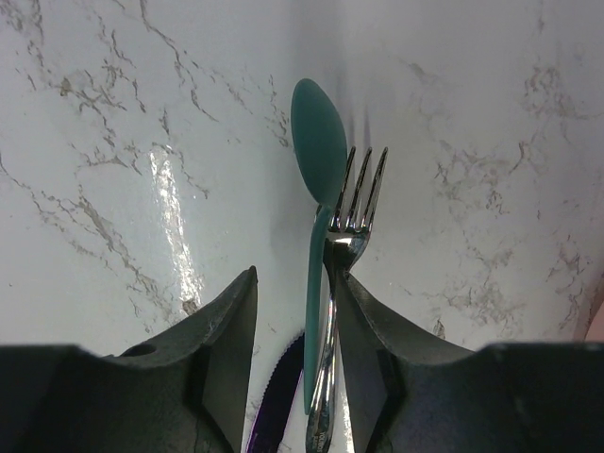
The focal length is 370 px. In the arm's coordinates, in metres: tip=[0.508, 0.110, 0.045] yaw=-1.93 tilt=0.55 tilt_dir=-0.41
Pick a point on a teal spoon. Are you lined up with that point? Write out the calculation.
Teal spoon: at (317, 127)
Going straight down, the gripper lands at: (294, 253)
Gap right in the picture ~ 0.009 m
Gap up in the picture ~ 0.060 m
Picture right, in the arm's axes = (cos(yaw), sin(yaw)) = (cos(-1.93), sin(-1.93)) = (-0.352, -0.936)
Picture up, in the arm's axes = (-sin(yaw), cos(yaw)) = (0.936, -0.352)
Move = gap right * picture right + gap up * picture up = 0.009 * (-0.352, -0.936) + 0.060 * (0.936, -0.352) = (0.053, -0.030) m
Target = tip + move = (0.508, 0.110) + (0.053, -0.030) = (0.561, 0.080) m
Distance to move = sqrt(0.053**2 + (-0.030)**2) = 0.061 m
Lined up (within 0.02 m)? 0.061 >= 0.02, so no
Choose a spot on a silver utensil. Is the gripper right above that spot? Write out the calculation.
Silver utensil: at (346, 240)
Going straight down, the gripper lands at: (294, 253)
Gap right in the picture ~ 0.025 m
Gap up in the picture ~ 0.007 m
Picture right, in the arm's axes = (cos(yaw), sin(yaw)) = (cos(-1.93), sin(-1.93)) = (-0.352, -0.936)
Picture up, in the arm's axes = (-sin(yaw), cos(yaw)) = (0.936, -0.352)
Move = gap right * picture right + gap up * picture up = 0.025 * (-0.352, -0.936) + 0.007 * (0.936, -0.352) = (-0.002, -0.026) m
Target = tip + move = (0.508, 0.110) + (-0.002, -0.026) = (0.506, 0.084) m
Distance to move = sqrt((-0.002)**2 + (-0.026)**2) = 0.026 m
Lined up (within 0.02 m)? 0.026 >= 0.02, so no
